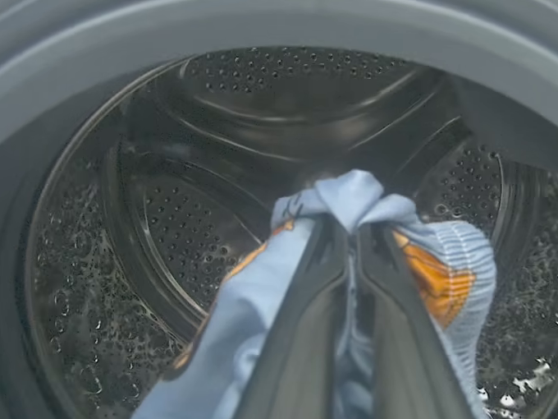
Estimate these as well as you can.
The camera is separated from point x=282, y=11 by 11.2 cm.
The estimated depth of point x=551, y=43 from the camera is 10.0 cm.
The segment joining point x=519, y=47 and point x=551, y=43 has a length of 1.0 cm.
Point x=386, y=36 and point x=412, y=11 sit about 1.0 cm from each other.
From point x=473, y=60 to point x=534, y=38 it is 1.9 cm.
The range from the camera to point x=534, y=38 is 10.0 cm.
